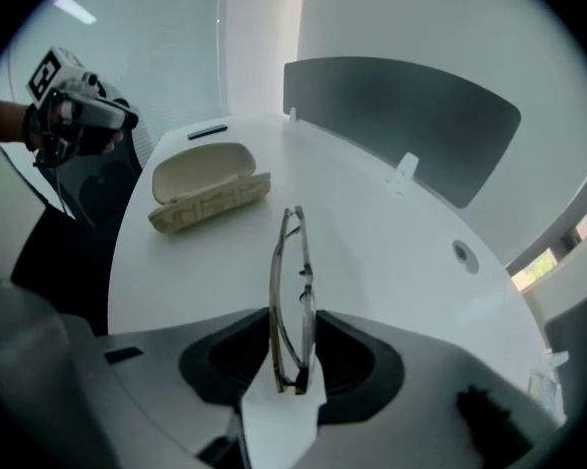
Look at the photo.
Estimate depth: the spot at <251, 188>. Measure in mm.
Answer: 196
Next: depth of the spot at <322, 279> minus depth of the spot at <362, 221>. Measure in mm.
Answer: -55
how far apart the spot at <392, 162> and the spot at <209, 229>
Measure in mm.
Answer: 422
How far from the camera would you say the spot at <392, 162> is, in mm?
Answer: 322
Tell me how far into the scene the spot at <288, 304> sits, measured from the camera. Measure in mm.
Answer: 142
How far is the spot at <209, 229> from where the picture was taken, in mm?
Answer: 185
